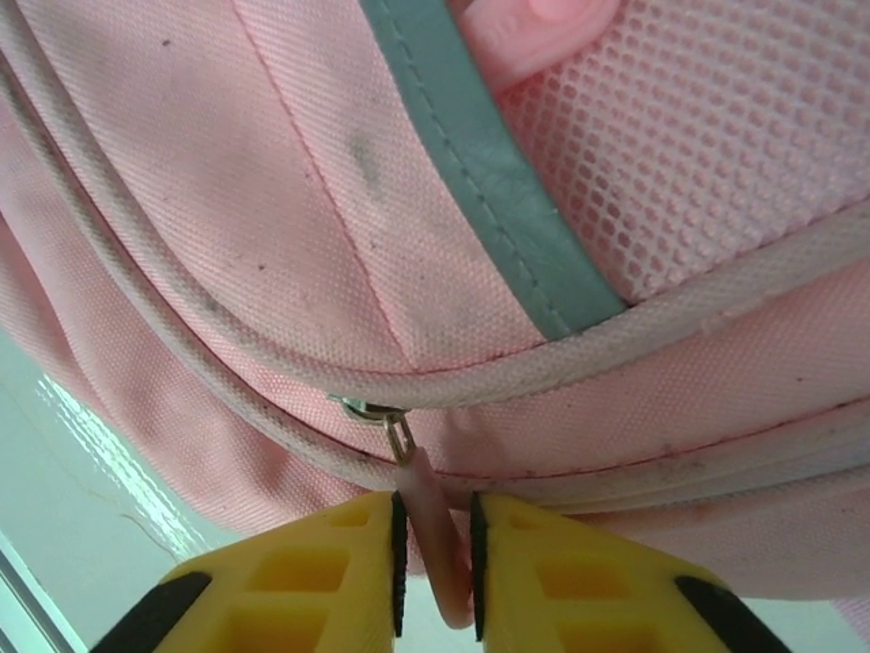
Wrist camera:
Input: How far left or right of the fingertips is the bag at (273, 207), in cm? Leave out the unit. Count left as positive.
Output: 2.3
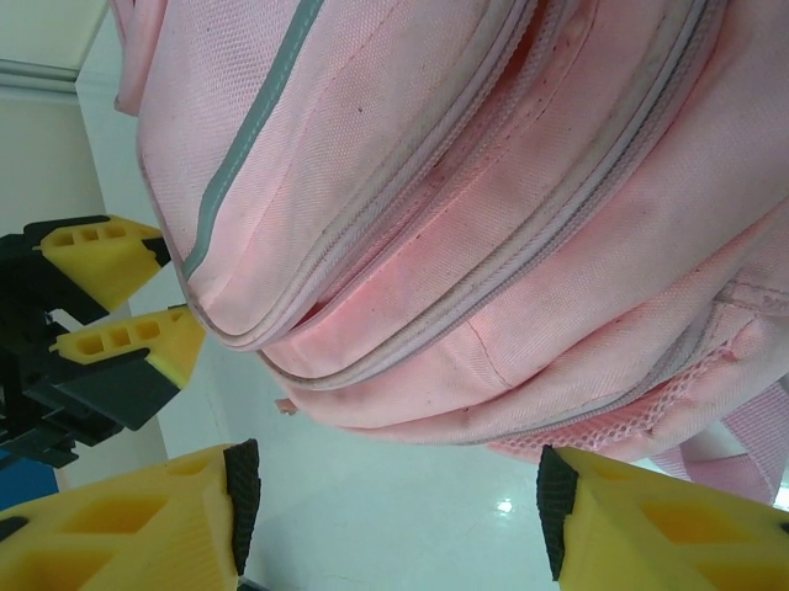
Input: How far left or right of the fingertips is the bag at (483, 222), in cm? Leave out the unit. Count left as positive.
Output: -2.5
